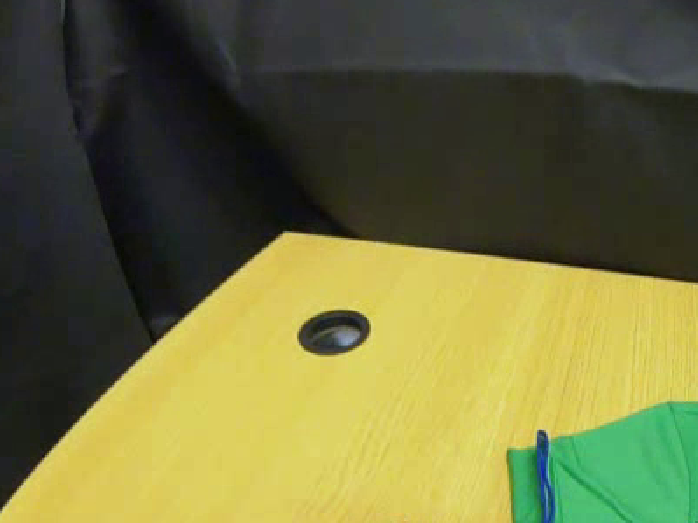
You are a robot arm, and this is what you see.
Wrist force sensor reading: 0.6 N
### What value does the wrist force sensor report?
The wrist force sensor reports 0.6 N.

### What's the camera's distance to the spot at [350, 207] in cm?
Approximately 54.1 cm.

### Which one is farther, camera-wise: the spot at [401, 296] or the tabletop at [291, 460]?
The spot at [401, 296].

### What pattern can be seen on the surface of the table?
The surface of the table displays a streaked wood-grain pattern.

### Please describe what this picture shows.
The picture shows a yellowish wood-look table with a round black-rimmed hole in it, a piece of green fabric with a blue strip at the lower right, and a black draped backdrop behind.

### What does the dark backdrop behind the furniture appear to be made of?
It appears to be made of a sheet of black fabric or similar flexible material.

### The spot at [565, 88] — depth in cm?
Approximately 37.6 cm.

